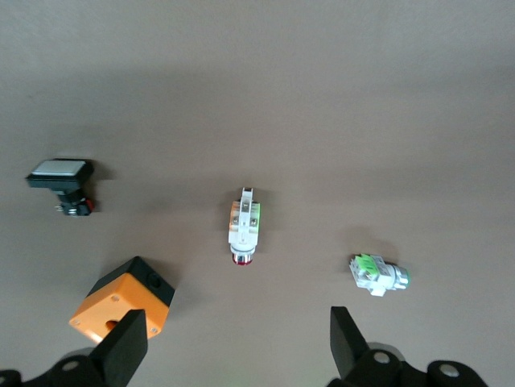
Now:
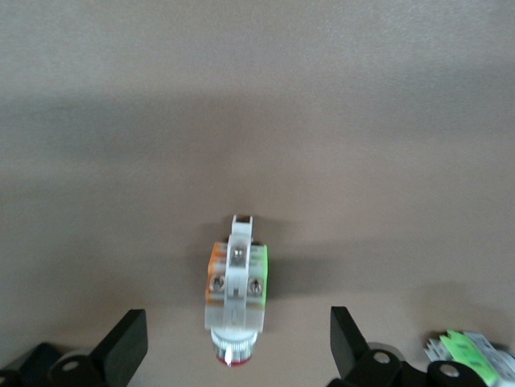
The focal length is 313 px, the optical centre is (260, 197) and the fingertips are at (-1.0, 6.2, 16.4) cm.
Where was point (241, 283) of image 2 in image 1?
[246, 220]
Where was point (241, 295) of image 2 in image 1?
[246, 225]
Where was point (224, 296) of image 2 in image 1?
[238, 226]
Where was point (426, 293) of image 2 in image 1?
[349, 232]
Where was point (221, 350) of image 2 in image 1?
[235, 256]
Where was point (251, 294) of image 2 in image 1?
[251, 225]
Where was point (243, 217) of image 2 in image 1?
[248, 188]
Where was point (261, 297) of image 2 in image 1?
[256, 227]
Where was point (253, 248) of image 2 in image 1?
[253, 204]
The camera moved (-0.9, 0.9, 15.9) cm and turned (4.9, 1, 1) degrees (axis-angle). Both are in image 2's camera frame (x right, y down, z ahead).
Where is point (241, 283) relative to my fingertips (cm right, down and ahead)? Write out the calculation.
Match in image 1: (246, 220)
Lens distortion: small
Without the rotation = (246, 220) rotated by (-4.9, -1, -1) degrees = (241, 247)
Disparity in y = 247 − 283 = -36 px
Pixels from centre = 247 − 197 = 50 px
Depth = (focal length × move down − pixels from centre × move ahead) ÷ disparity = (313 × 0.9 − 50 × 15.9) ÷ (-36) = (281.7 − 795) ÷ (-36) = -513.3 ÷ (-36) = 14.3 cm
Right of the camera = (x − centre x) × depth ÷ focal length = (241 − 260) × 14.3 ÷ 313 = -0.9 cm
Down from the camera = (y − centre y) × depth ÷ focal length = (283 − 197) × 14.3 ÷ 313 = 3.9 cm
Offset = (right, down, depth) − fingertips = (-0.9, 3.9, 14.3) − (-1.0, 6.2, 16.4) = (0.1, -2.3, -2.1) cm
Would closing now pinch that exact spot? no
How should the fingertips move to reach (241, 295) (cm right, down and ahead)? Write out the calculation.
Match in image 1: (246, 225)
Lens distortion: small
Without the rotation = (246, 225) rotated by (-4.9, -1, -1) degrees = (241, 253)
Disparity in y = 253 − 295 = -42 px
Pixels from centre = 253 − 197 = 56 px
Depth = (focal length × move down − pixels from centre × move ahead) ÷ disparity = (313 × 0.9 − 56 × 15.9) ÷ (-42) = (281.7 − 890.4) ÷ (-42) = -608.7 ÷ (-42) = 14.5 cm
Right of the camera = (x − centre x) × depth ÷ focal length = (241 − 260) × 14.5 ÷ 313 = -0.9 cm
Down from the camera = (y − centre y) × depth ÷ focal length = (295 − 197) × 14.5 ÷ 313 = 4.5 cm
Offset = (right, down, depth) − fingertips = (-0.9, 4.5, 14.5) − (-1.0, 6.2, 16.4) = (0.1, -1.7, -1.9) cm
Would closing now pinch that exact spot? no
